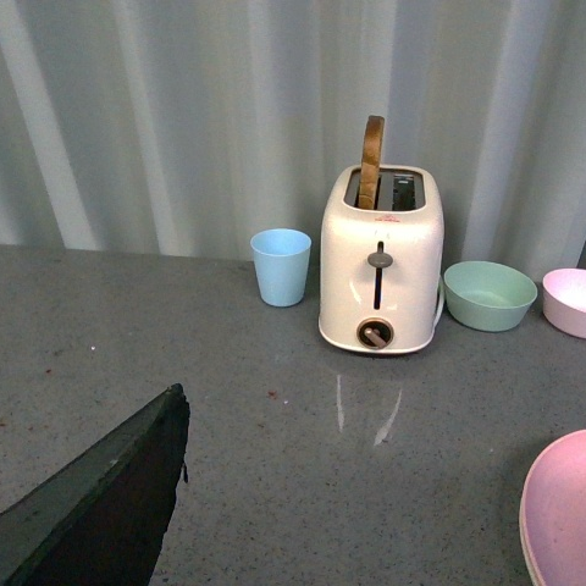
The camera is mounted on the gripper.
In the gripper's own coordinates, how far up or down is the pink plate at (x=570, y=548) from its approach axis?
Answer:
26.8 cm down
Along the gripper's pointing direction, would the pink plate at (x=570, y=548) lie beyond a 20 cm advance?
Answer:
no
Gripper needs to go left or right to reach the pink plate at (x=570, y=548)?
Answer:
right
